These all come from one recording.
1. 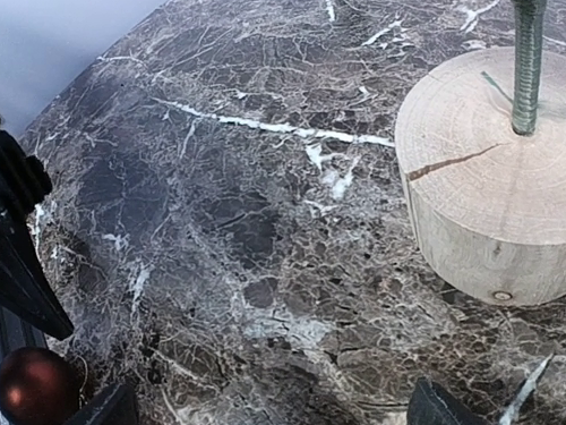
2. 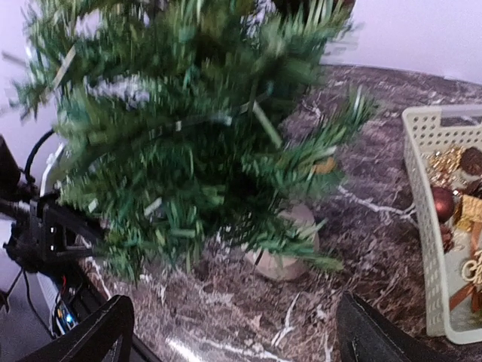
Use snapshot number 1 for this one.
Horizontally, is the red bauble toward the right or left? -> left
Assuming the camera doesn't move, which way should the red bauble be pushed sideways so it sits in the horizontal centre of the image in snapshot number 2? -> left
